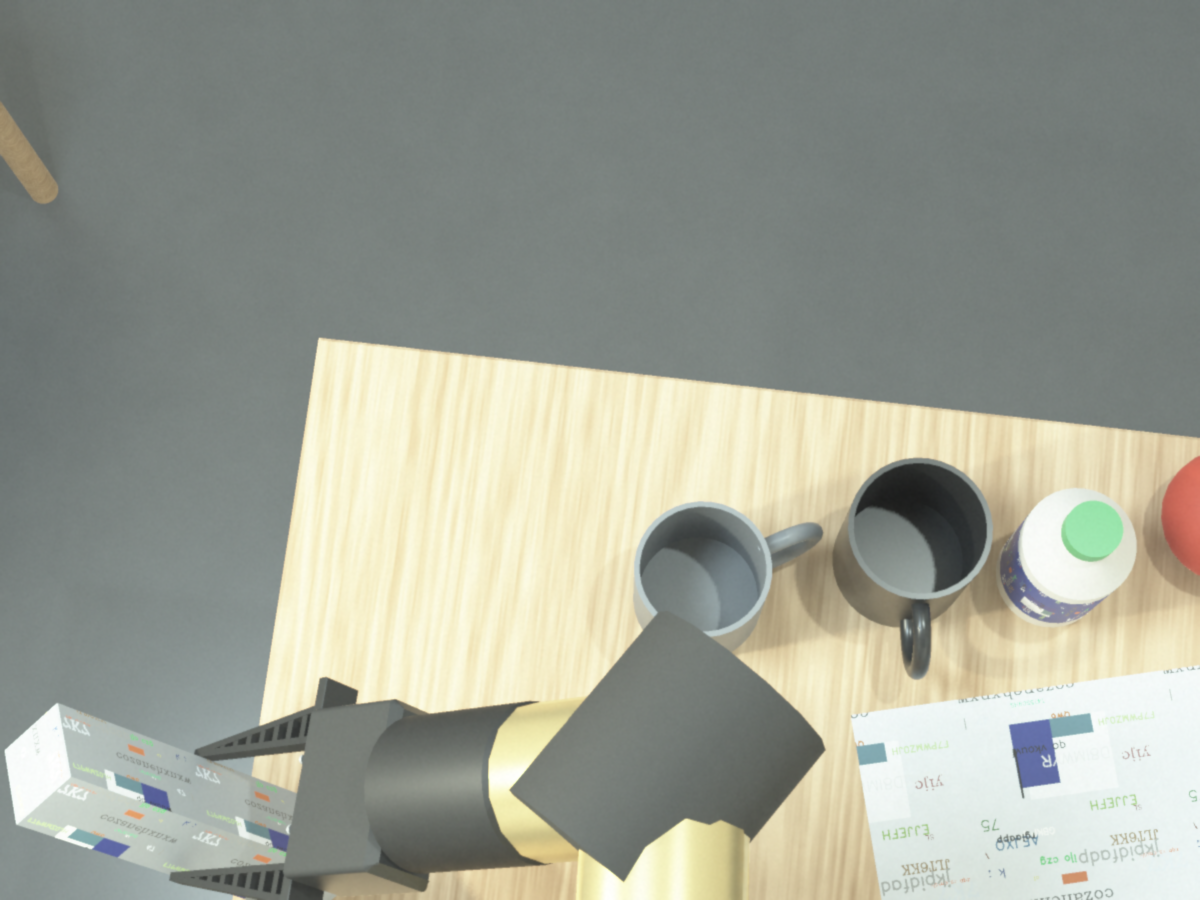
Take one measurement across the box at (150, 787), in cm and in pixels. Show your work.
Physical span ≈ 5.9 cm
Edge pixels: (127, 860), (165, 744)
Span in the image = sqrt((165 - 127)^2 + (860 - 744)^2) = 122 px
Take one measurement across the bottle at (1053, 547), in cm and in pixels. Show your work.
Physical span ≈ 5.9 cm
Edge pixels: (1023, 521), (1107, 594)
Span in the image = sqrt((1107 - 1023)^2 + (594 - 521)^2) = 111 px
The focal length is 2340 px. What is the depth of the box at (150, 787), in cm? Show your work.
Depth = focal length * physical span / span in the image = 2340 * 5.9 / 122 = 113.2 cm
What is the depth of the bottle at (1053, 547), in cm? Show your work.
Depth = focal length * physical span / span in the image = 2340 * 5.9 / 111 = 124.4 cm
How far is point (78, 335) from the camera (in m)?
2.279
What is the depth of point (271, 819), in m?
1.191
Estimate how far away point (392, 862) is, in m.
1.055
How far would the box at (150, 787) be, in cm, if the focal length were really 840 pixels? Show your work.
Depth = focal length * physical span / span in the image = 840 * 5.9 / 122 = 40.6 cm
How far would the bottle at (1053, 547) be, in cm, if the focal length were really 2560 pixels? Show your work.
Depth = focal length * physical span / span in the image = 2560 * 5.9 / 111 = 136.1 cm
